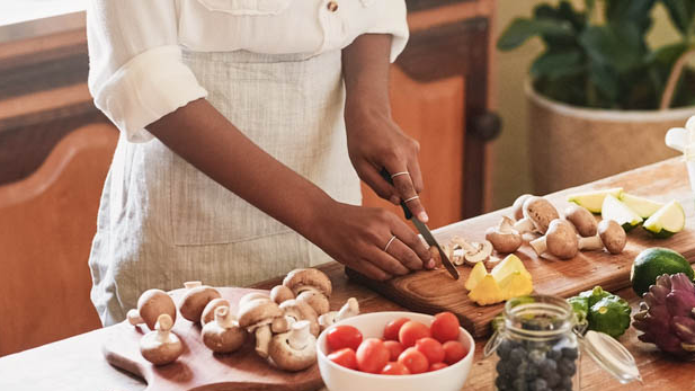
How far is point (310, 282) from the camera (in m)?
1.624
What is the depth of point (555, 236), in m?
1.735
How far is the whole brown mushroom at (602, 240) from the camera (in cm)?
176.2
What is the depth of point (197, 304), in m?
1.561
